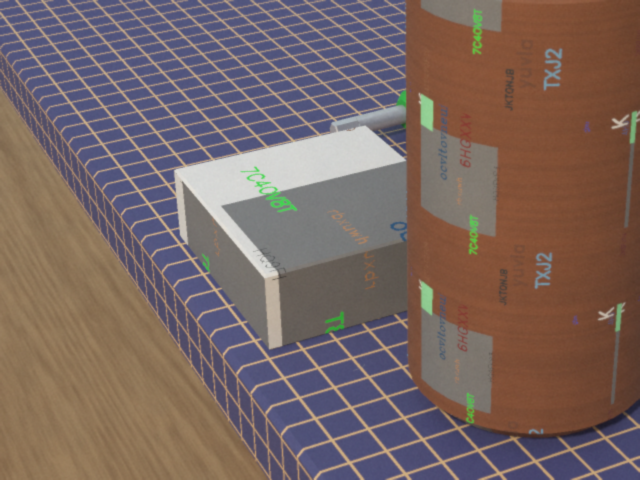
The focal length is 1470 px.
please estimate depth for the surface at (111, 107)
24.6 inches
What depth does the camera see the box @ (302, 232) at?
18.5 inches
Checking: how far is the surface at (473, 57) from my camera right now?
14.2 inches
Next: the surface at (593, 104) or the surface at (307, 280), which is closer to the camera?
the surface at (593, 104)
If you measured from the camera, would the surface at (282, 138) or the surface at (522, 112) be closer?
the surface at (522, 112)
